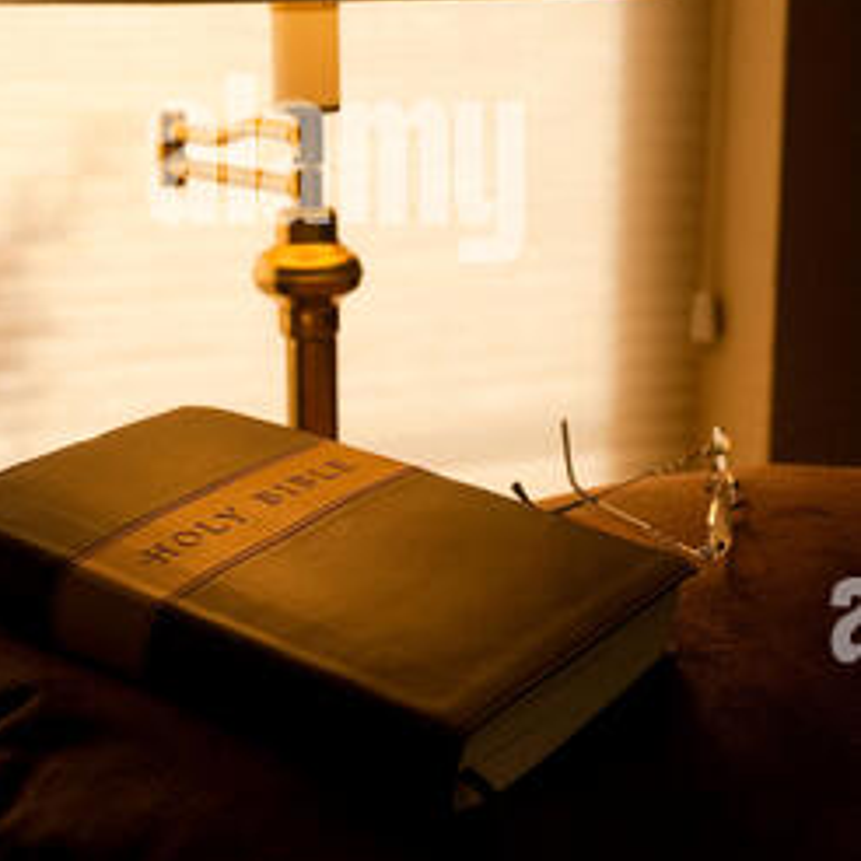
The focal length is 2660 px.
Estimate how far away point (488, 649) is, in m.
0.80
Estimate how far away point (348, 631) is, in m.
0.81
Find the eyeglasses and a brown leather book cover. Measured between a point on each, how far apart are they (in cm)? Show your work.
Eyeglasses: pixel (673, 467), depth ≈ 108.2 cm
Brown leather book cover: pixel (309, 589), depth ≈ 83.7 cm
Offset across the image ≈ 14.6 cm
Depth offset = 108.2 - 83.7 = 24.5 cm
Total distance = sqrt(offset across the image^2 + depth offset^2) = sqrt(14.6^2 + 24.5^2) = 28.5 cm
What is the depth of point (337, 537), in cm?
87.3
